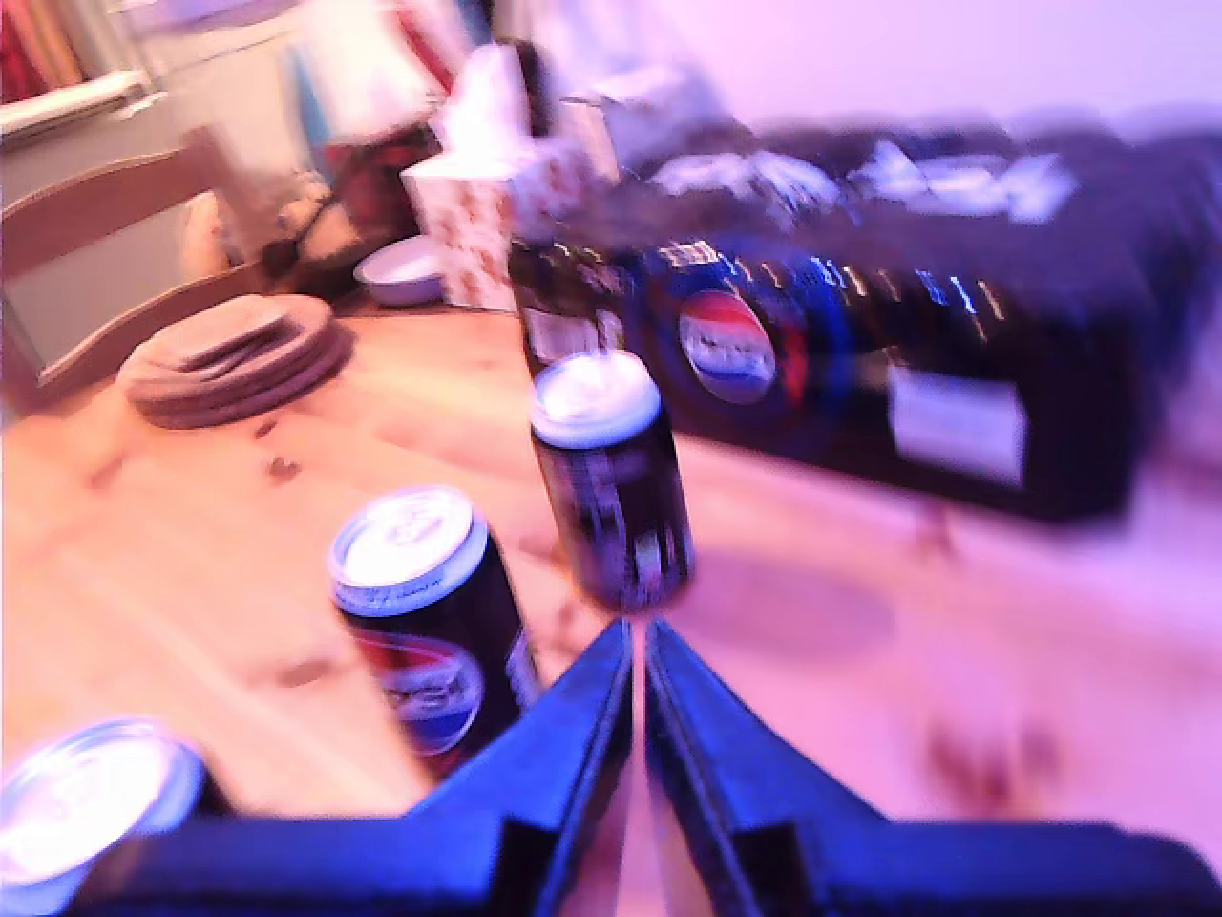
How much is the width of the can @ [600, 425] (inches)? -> 2.4 inches
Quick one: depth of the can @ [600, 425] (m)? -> 0.370 metres
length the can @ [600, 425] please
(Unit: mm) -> 125 millimetres
